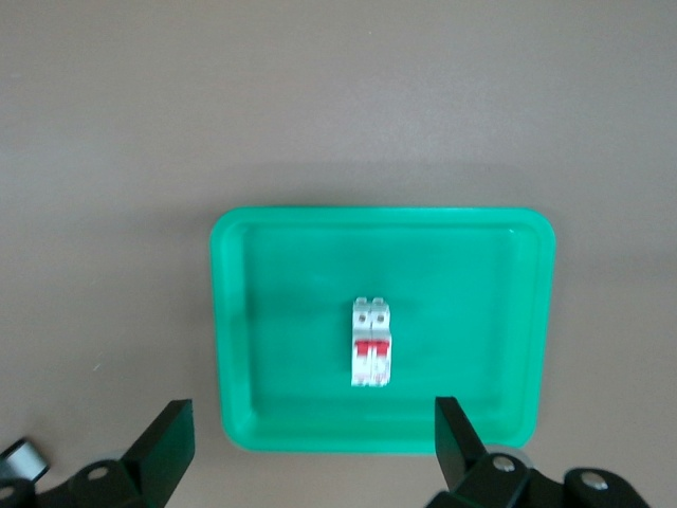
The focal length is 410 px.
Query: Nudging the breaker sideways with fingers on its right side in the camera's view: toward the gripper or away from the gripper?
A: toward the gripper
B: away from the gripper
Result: A
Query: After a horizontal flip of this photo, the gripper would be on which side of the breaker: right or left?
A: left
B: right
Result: B
